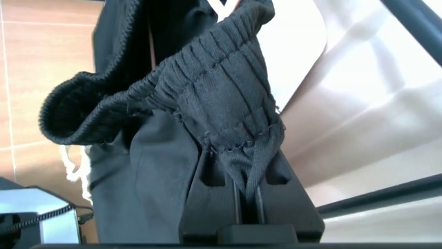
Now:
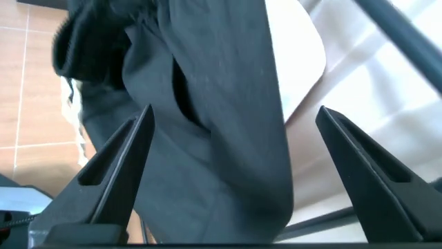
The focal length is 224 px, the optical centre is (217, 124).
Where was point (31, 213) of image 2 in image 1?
[39, 213]
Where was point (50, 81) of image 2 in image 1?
[36, 75]
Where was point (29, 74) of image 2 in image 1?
[13, 70]
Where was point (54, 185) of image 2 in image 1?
[57, 183]
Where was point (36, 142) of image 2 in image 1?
[32, 141]
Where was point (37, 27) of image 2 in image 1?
[13, 17]
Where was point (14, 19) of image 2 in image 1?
out of view
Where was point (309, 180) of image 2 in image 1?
[311, 159]
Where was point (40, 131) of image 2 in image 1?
[34, 129]
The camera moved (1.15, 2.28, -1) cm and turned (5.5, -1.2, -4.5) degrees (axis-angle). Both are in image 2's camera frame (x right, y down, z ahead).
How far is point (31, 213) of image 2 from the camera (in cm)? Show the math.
Same point in image 1: (39, 213)
Lens distortion: small
With the camera's turn undone = (39, 213) rotated by (-5.5, 1.2, 4.5) degrees = (32, 222)
Parallax in y = 222 - 213 = 9 px, too small to triangulate
Depth by eye ≈ 73.1 cm
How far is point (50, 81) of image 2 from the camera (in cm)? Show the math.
Same point in image 1: (36, 75)
Lens distortion: small
With the camera's turn undone = (36, 75) rotated by (-5.5, 1.2, 4.5) degrees = (50, 84)
Parallax in y = 84 - 81 = 3 px, too small to triangulate
Depth by eye ≈ 121.6 cm
